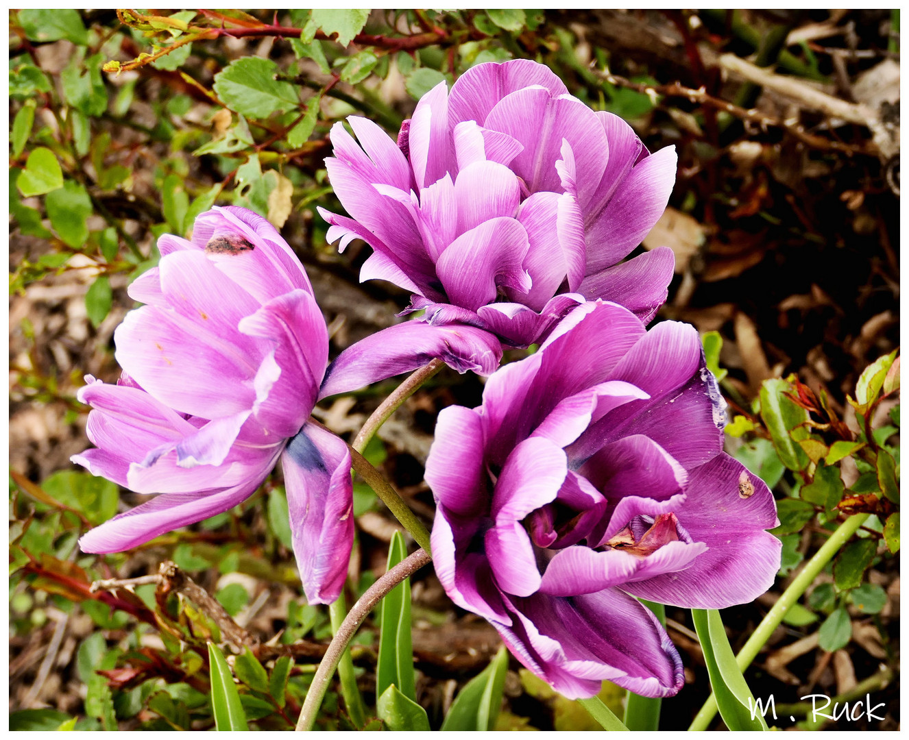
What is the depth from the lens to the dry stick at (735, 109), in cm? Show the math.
Opposite edges: (591, 67), (879, 155)
Real span across the line of sight: about 12.1 cm
Span in pixels = sqrt((879 - 591)^2 + (155 - 67)^2) = 301 px
Focal length: about 2210 px
Depth = focal length * real span / span in pixels = 2210 * 12.1 / 301 = 88.8 cm
